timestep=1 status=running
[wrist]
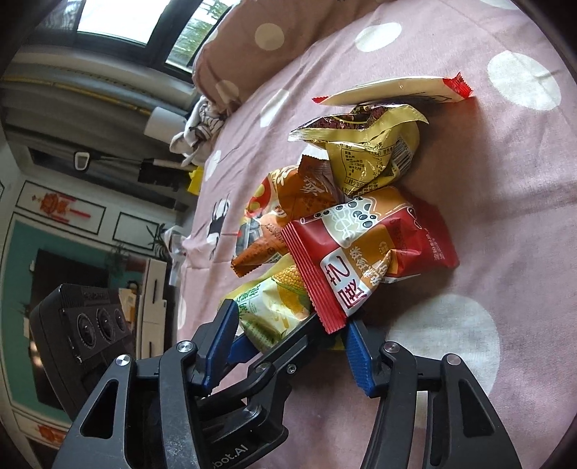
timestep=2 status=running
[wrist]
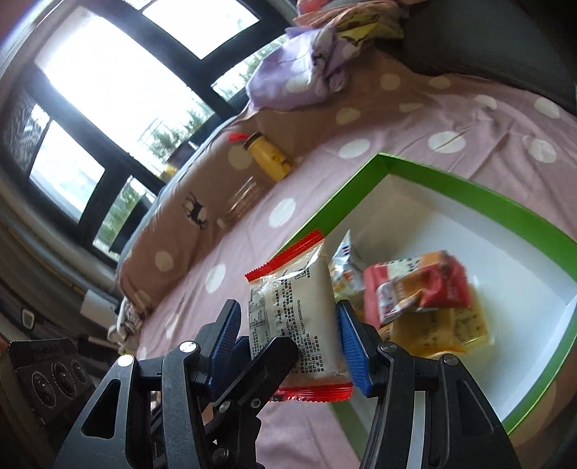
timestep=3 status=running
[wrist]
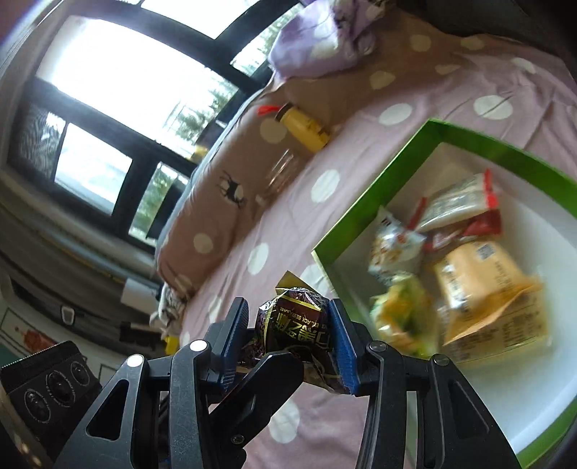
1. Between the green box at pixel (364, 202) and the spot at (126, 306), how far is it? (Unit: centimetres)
158.3
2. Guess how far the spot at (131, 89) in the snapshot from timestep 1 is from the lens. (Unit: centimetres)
75.2
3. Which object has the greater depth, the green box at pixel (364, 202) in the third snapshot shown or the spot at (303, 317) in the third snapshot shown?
green box at pixel (364, 202) in the third snapshot shown
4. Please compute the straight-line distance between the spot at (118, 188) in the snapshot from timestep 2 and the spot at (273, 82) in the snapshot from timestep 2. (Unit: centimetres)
108.5
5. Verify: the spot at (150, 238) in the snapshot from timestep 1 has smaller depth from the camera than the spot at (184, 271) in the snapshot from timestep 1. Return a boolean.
False
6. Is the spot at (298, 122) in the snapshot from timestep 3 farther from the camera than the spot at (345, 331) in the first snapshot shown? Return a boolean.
True
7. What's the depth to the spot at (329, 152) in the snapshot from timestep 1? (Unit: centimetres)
11.1
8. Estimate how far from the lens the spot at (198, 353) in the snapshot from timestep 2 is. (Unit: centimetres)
7.3
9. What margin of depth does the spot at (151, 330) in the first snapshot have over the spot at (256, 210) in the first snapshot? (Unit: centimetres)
148.8
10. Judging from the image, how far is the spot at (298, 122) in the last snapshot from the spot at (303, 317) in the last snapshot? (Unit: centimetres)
48.3
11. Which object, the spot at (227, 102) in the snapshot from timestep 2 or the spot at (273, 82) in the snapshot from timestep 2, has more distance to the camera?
spot at (227, 102) in the snapshot from timestep 2
